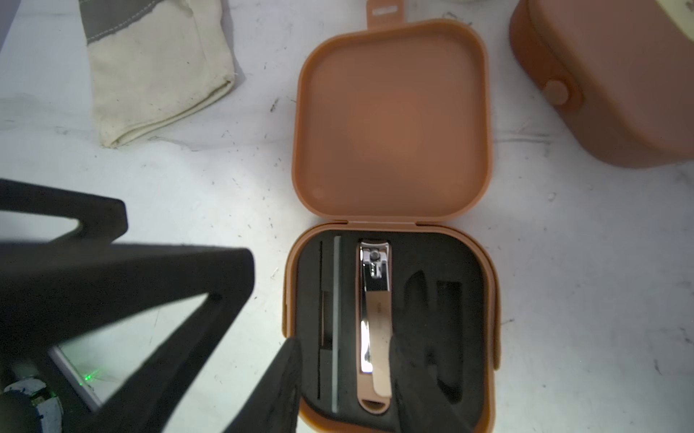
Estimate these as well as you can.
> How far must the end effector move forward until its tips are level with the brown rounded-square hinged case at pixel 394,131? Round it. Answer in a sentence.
The approach-axis offset between the TCP and the brown rounded-square hinged case at pixel 394,131 is 8 cm.
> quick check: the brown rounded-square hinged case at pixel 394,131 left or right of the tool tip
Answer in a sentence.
Relative to my fingers, the brown rounded-square hinged case at pixel 394,131 is on my right.
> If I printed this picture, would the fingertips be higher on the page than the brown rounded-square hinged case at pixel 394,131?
No.
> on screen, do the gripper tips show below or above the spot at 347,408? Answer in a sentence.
In the shot, the gripper tips are above the spot at 347,408.
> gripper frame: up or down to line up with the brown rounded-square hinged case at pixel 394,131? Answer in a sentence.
To aim directly at the brown rounded-square hinged case at pixel 394,131, the end effector must shift, in its own frame, up.
